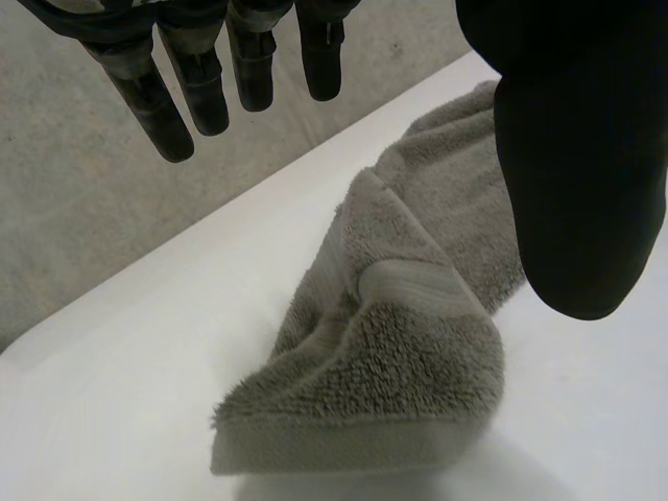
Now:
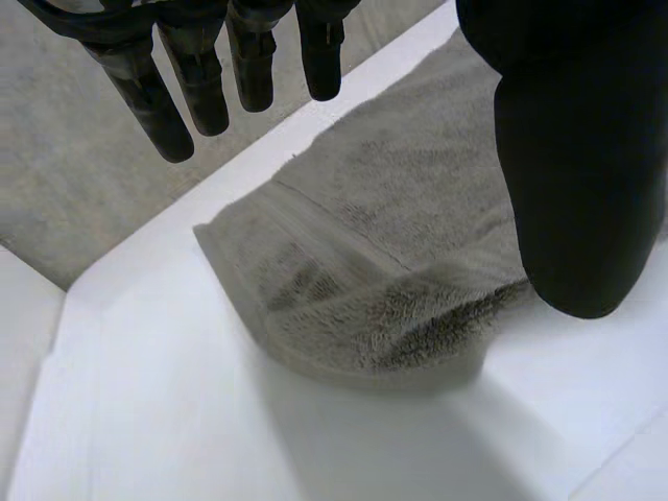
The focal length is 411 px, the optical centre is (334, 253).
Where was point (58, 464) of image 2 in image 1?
out of view
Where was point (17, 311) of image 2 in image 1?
out of view
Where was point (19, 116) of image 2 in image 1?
out of view
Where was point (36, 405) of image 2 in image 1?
out of view
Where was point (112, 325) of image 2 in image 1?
[29, 388]
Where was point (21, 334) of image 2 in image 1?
out of view
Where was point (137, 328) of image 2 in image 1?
[50, 392]
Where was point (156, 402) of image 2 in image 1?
[44, 464]
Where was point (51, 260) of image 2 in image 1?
out of view
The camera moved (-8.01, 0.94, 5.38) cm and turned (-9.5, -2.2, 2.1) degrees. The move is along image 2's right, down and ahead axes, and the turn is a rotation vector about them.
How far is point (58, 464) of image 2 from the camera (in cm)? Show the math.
Same point in image 1: out of view, so can't triangulate
Estimated depth ~ 30.4 cm
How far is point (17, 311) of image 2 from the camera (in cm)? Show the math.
Same point in image 1: out of view, so can't triangulate
Estimated depth ~ 43.5 cm
